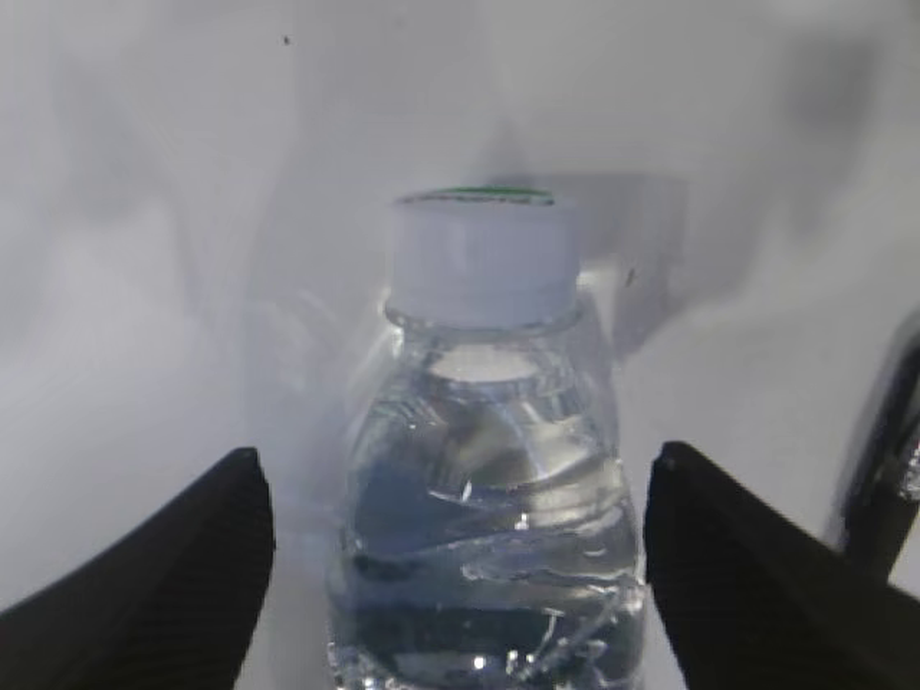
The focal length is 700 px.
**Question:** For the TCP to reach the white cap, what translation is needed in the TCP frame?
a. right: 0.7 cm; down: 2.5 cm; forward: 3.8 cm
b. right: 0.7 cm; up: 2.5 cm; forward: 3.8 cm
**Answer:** b

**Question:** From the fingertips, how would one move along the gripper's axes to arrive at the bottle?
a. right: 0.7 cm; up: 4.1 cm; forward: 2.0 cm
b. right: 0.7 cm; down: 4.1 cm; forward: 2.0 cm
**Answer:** b

